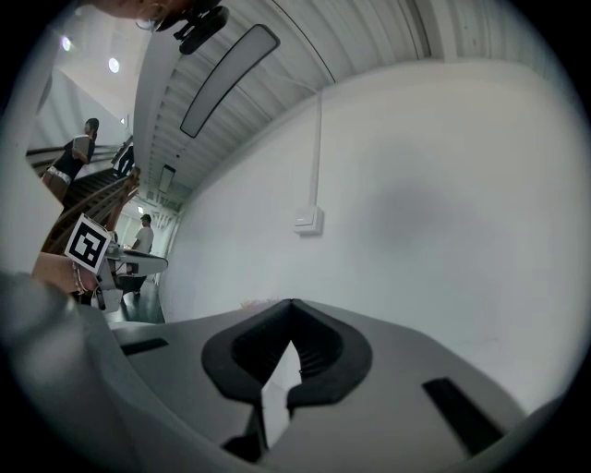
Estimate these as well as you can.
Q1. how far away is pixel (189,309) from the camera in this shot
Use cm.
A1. Pixel (189,309) sits about 89.6 cm away.

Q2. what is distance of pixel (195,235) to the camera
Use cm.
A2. 135.8 cm or so.

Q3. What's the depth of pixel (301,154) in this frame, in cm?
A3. 67.1 cm.

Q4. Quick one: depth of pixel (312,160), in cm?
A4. Pixel (312,160) sits about 60.2 cm away.

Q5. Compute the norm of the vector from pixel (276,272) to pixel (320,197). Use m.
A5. About 0.323 m apart.

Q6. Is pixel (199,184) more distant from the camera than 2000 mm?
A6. yep

